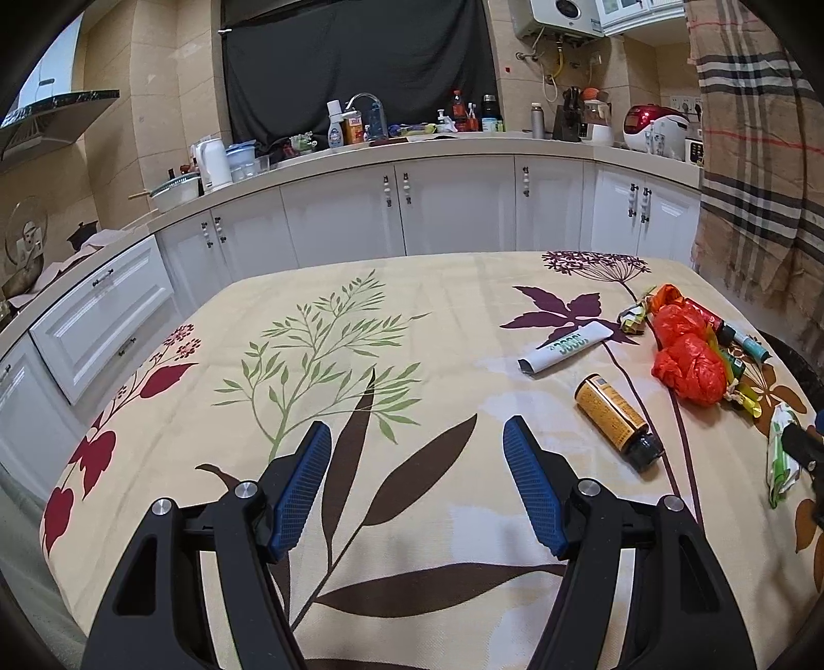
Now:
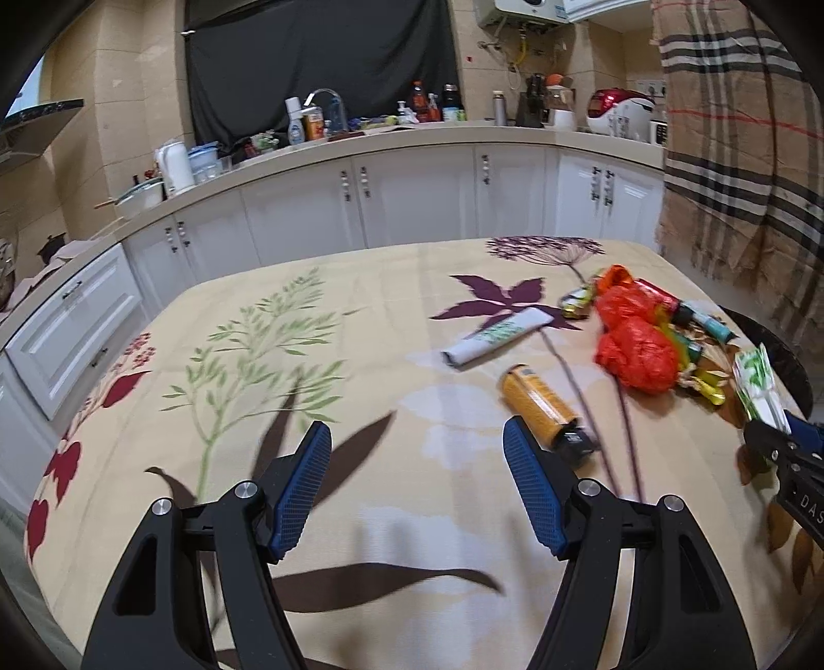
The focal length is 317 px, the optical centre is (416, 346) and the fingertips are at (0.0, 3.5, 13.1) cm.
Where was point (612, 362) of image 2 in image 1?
[669, 375]
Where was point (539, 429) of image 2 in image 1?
[613, 433]
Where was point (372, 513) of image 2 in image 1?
[460, 512]
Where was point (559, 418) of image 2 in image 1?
[631, 424]
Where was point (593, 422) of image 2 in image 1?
[655, 430]
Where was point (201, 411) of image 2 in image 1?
[262, 408]
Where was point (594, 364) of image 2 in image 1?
[651, 376]
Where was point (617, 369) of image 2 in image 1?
[674, 382]
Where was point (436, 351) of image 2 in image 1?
[511, 358]
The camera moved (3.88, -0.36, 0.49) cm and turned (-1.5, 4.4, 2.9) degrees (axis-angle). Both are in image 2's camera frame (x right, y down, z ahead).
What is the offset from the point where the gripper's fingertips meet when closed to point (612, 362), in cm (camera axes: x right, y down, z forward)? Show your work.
Match in image 1: (669, 375)
Lens distortion: too large to triangulate
Depth ~ 19.2 cm
Right of the camera ~ 13.7 cm
Down from the camera ~ 1.1 cm
From the fingertips = (right, down, depth) - fingertips = (13.7, 1.1, 19.2) - (0.0, 3.5, 13.1) = (13.7, -2.4, 6.1) cm
Would the fingertips close on that exact spot? no
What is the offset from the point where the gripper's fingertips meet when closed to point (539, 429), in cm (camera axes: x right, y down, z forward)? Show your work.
Match in image 1: (613, 433)
Lens distortion: too large to triangulate
Depth ~ 16.2 cm
Right of the camera ~ 6.8 cm
Down from the camera ~ 4.6 cm
From the fingertips = (right, down, depth) - fingertips = (6.8, 4.6, 16.2) - (0.0, 3.5, 13.1) = (6.8, 1.1, 3.1) cm
Would the fingertips close on that exact spot? no
